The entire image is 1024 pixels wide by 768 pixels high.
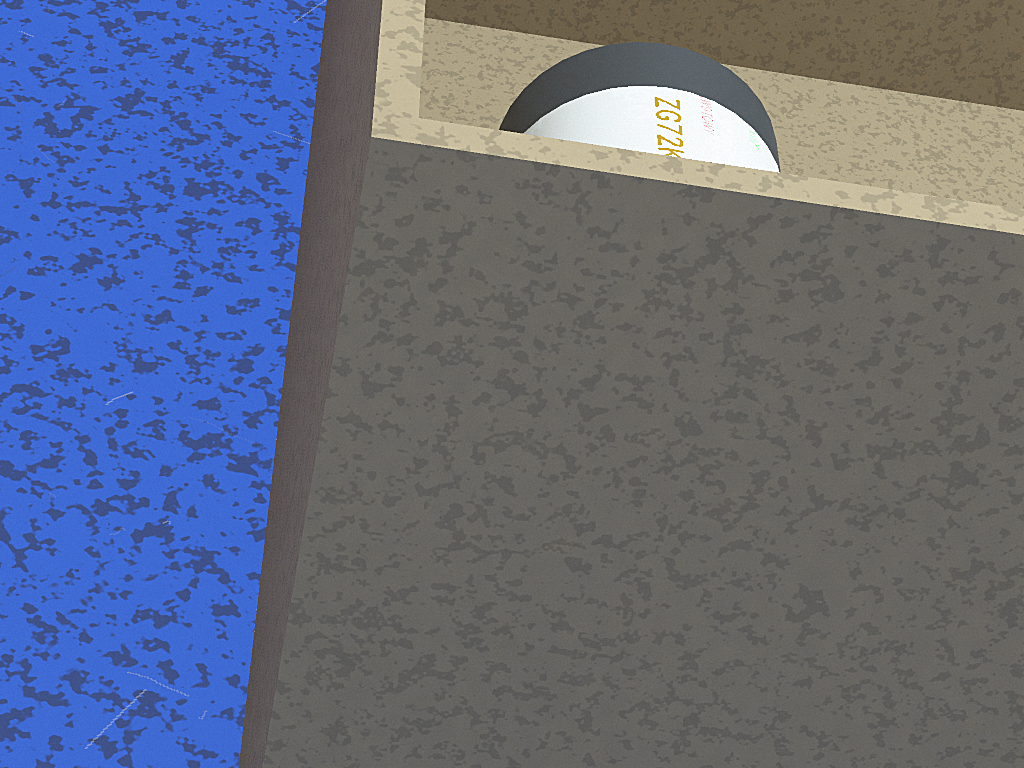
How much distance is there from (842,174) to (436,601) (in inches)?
11.72

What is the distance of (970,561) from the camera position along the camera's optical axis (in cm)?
26.7

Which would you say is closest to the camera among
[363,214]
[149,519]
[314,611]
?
[363,214]

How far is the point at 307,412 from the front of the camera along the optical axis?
0.30 metres

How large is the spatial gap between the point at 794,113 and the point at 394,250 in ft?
1.10

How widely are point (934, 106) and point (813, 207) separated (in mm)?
350

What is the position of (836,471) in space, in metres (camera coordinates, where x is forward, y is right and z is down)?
(0.259, 0.033, 0.009)

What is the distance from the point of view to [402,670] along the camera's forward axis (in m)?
0.28

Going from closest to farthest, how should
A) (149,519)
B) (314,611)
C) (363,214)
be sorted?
(363,214) → (314,611) → (149,519)

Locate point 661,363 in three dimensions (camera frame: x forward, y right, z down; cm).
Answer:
(25.0, 1.5, -0.2)

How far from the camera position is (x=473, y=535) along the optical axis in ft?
0.87

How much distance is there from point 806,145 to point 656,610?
298mm

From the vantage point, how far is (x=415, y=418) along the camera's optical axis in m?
0.26

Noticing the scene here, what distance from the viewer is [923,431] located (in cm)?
25.6

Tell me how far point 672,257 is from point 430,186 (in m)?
0.02

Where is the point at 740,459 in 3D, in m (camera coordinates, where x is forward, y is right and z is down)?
(0.258, 0.023, 0.008)

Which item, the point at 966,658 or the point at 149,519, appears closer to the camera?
the point at 966,658

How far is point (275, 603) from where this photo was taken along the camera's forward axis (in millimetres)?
325

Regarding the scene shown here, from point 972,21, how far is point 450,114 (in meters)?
0.12

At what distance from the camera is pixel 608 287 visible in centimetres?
24.4

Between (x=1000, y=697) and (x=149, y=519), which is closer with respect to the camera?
(x=1000, y=697)

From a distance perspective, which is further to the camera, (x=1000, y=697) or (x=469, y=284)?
(x=1000, y=697)

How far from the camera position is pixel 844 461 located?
25.9cm
